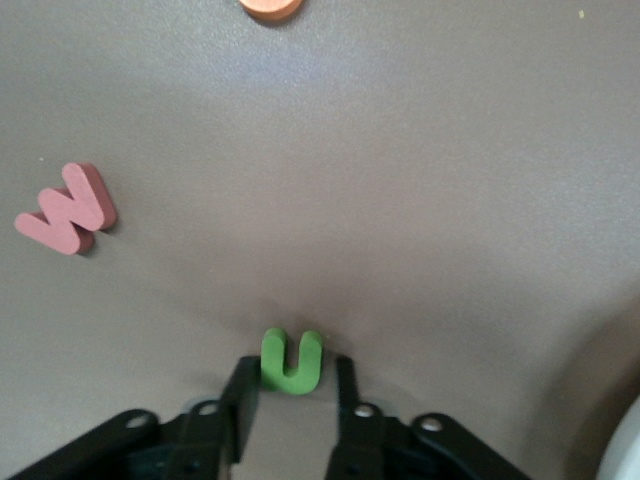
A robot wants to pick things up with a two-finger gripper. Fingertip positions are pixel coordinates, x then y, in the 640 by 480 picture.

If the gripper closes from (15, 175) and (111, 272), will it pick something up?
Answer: Yes

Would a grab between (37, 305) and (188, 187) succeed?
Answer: No

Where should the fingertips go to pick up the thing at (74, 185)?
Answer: [[30, 167], [124, 257]]

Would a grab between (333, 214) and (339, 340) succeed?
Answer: No

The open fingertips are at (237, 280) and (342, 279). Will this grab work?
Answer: No

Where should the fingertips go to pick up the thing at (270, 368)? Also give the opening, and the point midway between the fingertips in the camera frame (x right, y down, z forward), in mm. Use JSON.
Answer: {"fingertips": [[234, 355], [349, 362]], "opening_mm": 46, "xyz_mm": [-12, 47, 154]}

